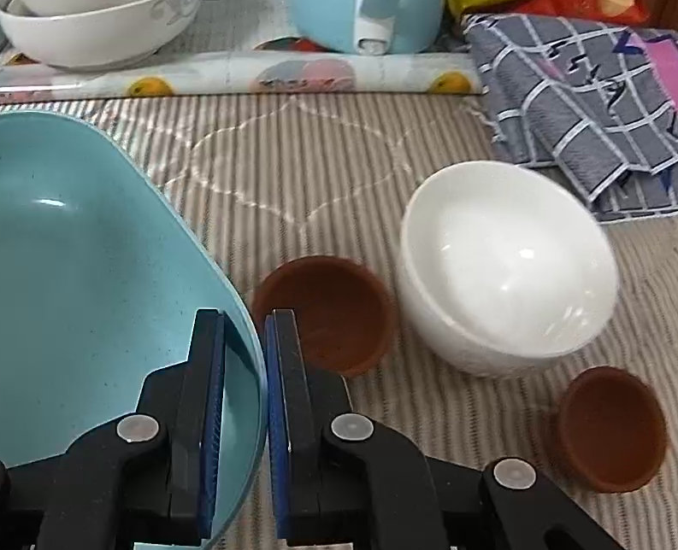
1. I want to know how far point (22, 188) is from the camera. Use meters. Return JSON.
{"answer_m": 0.141}
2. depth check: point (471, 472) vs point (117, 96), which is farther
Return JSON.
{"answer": "point (117, 96)"}
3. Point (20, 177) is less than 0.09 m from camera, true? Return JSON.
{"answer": false}
